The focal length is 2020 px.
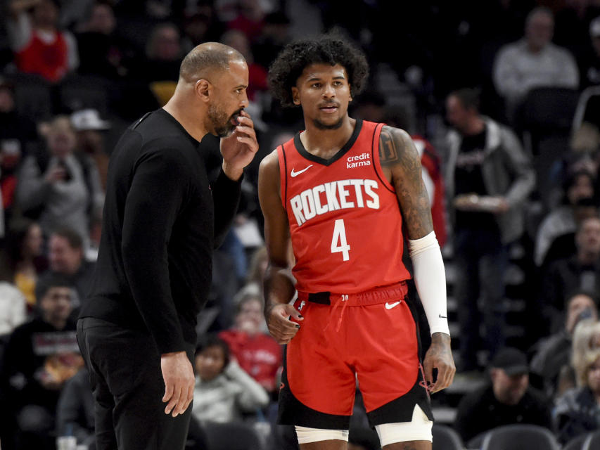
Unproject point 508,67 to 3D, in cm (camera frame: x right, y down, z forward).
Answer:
(227, -172, 2202)

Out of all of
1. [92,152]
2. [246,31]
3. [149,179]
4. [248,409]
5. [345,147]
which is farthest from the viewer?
[246,31]

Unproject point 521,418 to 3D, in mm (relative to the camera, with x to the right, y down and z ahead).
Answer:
(1596, 1396, 14540)

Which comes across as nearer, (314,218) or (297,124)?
(314,218)

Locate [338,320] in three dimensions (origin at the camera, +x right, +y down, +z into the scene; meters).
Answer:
(0.16, 0.39, 8.12)

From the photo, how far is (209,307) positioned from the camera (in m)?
18.9

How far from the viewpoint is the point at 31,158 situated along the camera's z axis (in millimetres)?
18076

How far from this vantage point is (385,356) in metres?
8.01

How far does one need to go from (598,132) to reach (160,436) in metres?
13.9

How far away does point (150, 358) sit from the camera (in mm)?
7285

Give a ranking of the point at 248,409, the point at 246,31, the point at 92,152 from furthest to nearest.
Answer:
the point at 246,31 → the point at 92,152 → the point at 248,409

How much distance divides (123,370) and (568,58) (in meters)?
15.9

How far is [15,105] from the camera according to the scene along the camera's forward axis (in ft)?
64.8

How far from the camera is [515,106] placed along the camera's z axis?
2172 cm

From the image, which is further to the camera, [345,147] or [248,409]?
[248,409]

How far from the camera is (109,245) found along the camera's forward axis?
7.45 metres

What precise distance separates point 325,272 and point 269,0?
1949cm

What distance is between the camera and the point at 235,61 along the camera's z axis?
25.1 feet

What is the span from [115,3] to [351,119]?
16013mm

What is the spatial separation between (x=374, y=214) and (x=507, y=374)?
6.61 meters

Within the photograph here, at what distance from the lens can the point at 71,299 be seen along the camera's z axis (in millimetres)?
16217

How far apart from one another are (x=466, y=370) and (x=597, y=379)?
2.91 metres

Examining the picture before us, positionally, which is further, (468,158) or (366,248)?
(468,158)
